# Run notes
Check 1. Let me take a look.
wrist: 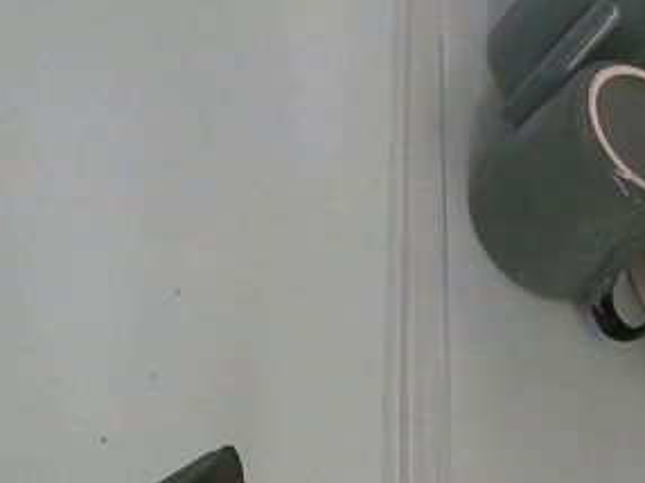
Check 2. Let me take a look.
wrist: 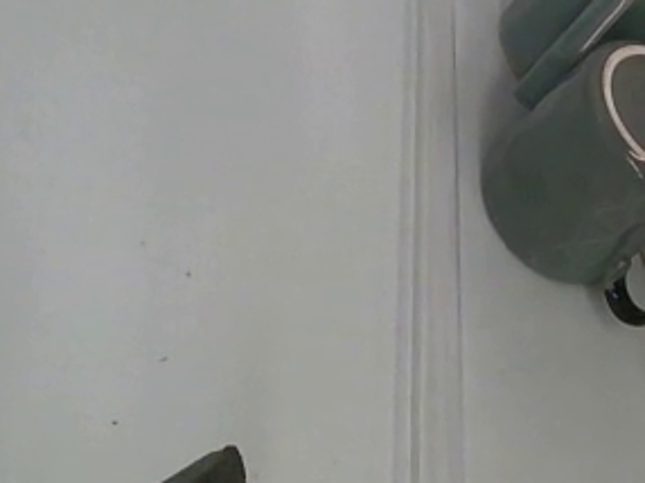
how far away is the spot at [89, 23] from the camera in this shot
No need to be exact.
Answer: 396mm
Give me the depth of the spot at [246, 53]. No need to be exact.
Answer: 421mm
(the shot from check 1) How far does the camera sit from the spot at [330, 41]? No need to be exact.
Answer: 457mm
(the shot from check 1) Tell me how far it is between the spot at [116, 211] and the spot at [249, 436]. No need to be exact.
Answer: 103mm
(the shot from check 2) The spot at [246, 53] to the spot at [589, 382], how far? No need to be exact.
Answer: 221mm
